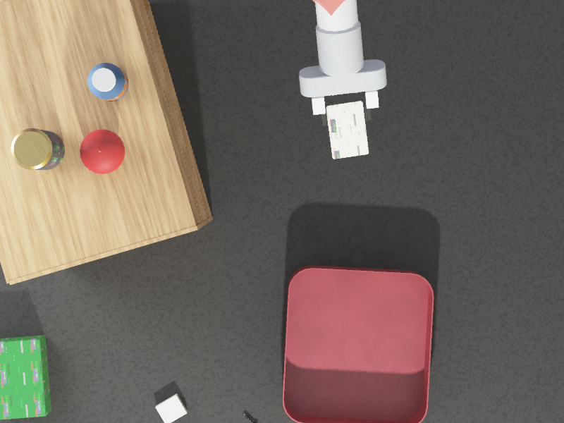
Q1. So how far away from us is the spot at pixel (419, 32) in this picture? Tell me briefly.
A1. It's roughly 2.80 m from the lens.

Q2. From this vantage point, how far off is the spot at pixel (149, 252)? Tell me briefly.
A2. It's 2.81 m away.

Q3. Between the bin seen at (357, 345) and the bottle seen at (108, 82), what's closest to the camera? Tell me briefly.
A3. I'd say the bottle.

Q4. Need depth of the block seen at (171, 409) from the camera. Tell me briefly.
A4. Maybe 2.80 m.

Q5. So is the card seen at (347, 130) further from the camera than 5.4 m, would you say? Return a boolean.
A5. false

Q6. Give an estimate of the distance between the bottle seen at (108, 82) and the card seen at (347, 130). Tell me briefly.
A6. Approximately 0.43 m.

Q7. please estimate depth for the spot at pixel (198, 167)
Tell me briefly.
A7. It's about 2.81 m away.

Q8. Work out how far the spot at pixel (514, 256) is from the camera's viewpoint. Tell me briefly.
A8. 2.81 m from the camera.

